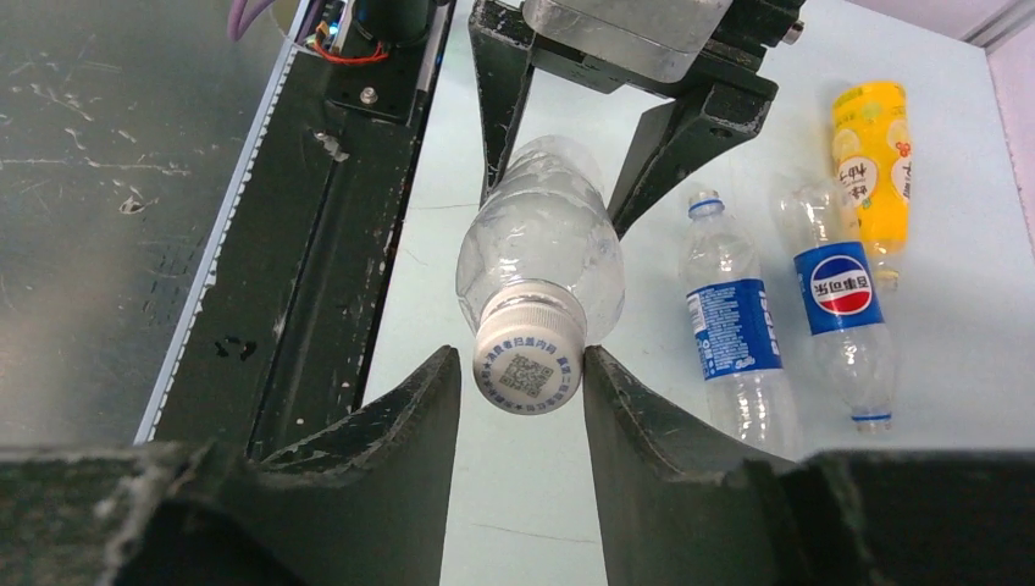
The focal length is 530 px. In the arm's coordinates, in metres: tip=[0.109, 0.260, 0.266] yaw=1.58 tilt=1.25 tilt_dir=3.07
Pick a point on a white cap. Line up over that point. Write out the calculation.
White cap: at (530, 341)
Where the gripper would land: (519, 356)
Offset right in the picture ≈ -0.002 m
Offset up in the picture ≈ -0.001 m
Picture right, in the arm's axes = (cos(yaw), sin(yaw)) = (cos(1.58), sin(1.58)) = (-0.009, 1.000)
Picture up, in the arm's axes = (-sin(yaw), cos(yaw)) = (-1.000, -0.009)
Move = offset right × picture right + offset up × picture up = -0.002 × (-0.009, 1.000) + (-0.001) × (-1.000, -0.009) = (0.001, -0.002) m
Goal = tip + move = (0.109, 0.260) + (0.001, -0.002) = (0.110, 0.258) m
Distance to move = √(0.001² + (-0.002)²) = 0.002 m
Lined up to begin with (within 0.02 m)? 0.002 < 0.02, so yes
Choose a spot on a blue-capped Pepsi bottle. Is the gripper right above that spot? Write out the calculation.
Blue-capped Pepsi bottle: at (853, 353)
Where the gripper would land: (519, 356)
Offset right in the picture ≈ 0.352 m
Offset up in the picture ≈ 0.073 m
Picture right, in the arm's axes = (cos(yaw), sin(yaw)) = (cos(1.58), sin(1.58)) = (-0.009, 1.000)
Picture up, in the arm's axes = (-sin(yaw), cos(yaw)) = (-1.000, -0.009)
Move = offset right × picture right + offset up × picture up = 0.352 × (-0.009, 1.000) + 0.073 × (-1.000, -0.009) = (-0.076, 0.351) m
Goal = tip + move = (0.109, 0.260) + (-0.076, 0.351) = (0.033, 0.611) m
Distance to move = √((-0.076)² + 0.351²) = 0.359 m
Lined up (within 0.02 m)? 0.359 ≥ 0.02, so no
